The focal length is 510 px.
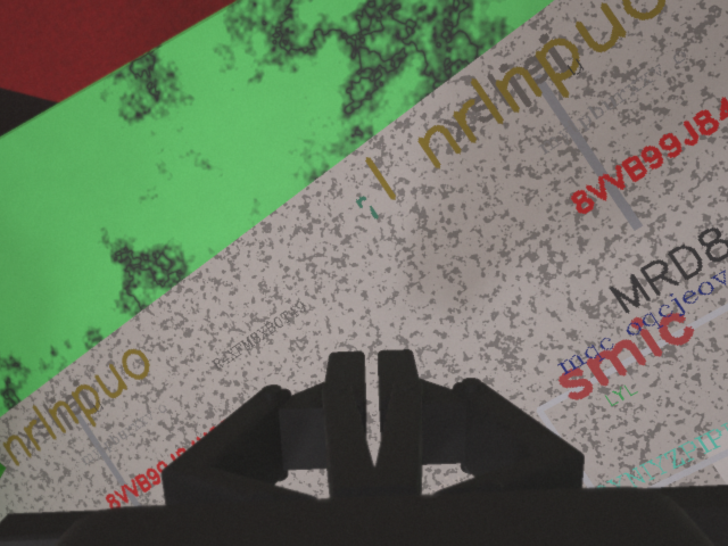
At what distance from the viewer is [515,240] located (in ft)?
0.49

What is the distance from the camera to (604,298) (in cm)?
14.7

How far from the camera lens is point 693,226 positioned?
0.14 m

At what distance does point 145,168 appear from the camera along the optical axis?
176mm

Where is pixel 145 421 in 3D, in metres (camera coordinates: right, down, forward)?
(-0.080, 0.054, 0.188)

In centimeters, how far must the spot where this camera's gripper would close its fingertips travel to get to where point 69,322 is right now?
12.2

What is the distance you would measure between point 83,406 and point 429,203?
0.490 feet

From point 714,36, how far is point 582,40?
3.3 cm

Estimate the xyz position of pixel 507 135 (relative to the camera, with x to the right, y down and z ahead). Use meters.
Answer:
(0.042, -0.040, 0.147)

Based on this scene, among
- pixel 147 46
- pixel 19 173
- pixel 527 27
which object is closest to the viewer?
pixel 527 27

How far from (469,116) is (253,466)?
11.1cm

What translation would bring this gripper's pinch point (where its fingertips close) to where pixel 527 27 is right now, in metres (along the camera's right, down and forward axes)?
(0.044, -0.100, 0.000)

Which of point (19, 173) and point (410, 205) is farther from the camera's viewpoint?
point (19, 173)

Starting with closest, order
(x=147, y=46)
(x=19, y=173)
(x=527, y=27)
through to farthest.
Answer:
(x=527, y=27) → (x=19, y=173) → (x=147, y=46)

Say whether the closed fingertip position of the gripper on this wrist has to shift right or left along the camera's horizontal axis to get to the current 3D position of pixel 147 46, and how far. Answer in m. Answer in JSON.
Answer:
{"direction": "left", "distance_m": 0.404}

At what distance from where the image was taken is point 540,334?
152mm

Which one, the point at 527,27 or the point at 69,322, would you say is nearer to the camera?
the point at 527,27

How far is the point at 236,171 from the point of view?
6.65 inches

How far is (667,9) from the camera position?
0.441 ft

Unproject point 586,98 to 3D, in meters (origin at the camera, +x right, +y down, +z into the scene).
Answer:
(0.063, -0.050, 0.141)

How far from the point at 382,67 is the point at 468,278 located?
6.9 cm

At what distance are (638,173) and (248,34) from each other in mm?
126

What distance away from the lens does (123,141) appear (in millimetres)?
177

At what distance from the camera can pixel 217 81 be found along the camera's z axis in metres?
0.17

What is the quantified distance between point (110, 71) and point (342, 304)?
101.5cm
